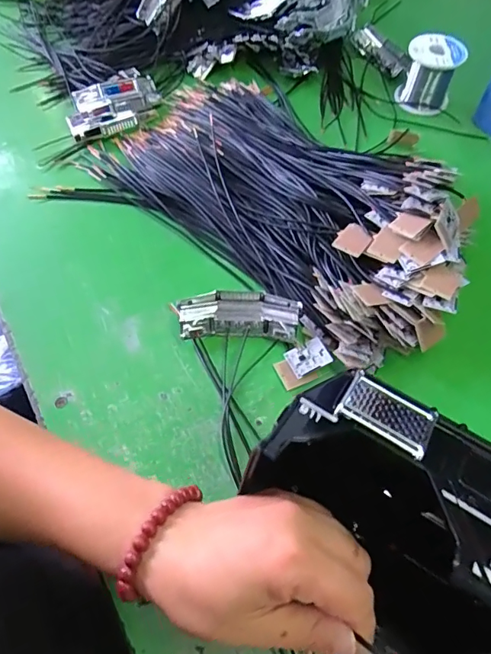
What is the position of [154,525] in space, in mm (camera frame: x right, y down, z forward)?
(-46, 101, 241)

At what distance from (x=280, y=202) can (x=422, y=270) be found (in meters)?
0.15

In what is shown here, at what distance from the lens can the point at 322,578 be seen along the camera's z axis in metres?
0.21

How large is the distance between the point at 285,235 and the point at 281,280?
4.4cm

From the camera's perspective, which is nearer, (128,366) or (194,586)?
(194,586)

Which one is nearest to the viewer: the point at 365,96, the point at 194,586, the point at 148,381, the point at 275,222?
the point at 194,586

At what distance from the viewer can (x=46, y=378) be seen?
37.9 centimetres

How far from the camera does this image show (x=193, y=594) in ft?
0.72

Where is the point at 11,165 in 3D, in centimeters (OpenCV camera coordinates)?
(-24.8, -17.2, 50.4)

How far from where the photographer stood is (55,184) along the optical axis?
0.49 m

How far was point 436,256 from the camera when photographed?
383 mm

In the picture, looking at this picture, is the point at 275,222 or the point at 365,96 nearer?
the point at 275,222

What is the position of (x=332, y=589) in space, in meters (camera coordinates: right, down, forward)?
(0.039, 0.118, 0.213)

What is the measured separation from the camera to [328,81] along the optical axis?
58.2 centimetres

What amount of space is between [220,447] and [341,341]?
0.13 metres

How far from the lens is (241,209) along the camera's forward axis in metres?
0.45

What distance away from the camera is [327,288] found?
15.26 inches

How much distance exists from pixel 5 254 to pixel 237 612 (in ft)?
1.22

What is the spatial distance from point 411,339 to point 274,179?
208 millimetres

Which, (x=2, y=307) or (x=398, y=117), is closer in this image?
(x=2, y=307)

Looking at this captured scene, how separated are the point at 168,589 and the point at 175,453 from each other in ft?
0.42

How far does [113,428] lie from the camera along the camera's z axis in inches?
14.06

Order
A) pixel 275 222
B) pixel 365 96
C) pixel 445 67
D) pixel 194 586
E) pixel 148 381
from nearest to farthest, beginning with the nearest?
pixel 194 586 < pixel 148 381 < pixel 275 222 < pixel 445 67 < pixel 365 96
